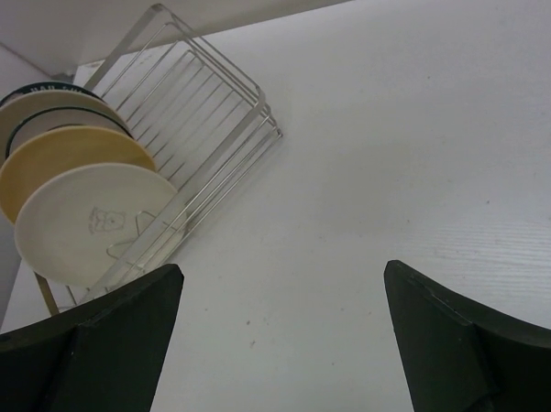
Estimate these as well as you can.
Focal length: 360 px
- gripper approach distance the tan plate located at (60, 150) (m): 0.28
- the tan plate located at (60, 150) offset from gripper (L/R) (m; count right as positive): -0.29
